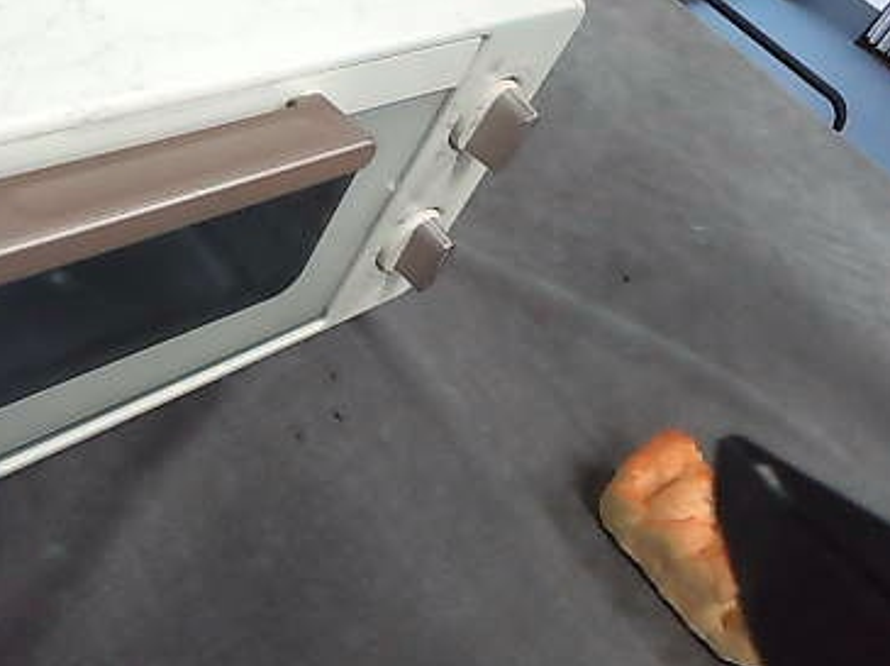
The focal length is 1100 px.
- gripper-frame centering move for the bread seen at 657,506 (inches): right 5.3, down 9.1
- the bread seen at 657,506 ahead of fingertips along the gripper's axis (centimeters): 31.7
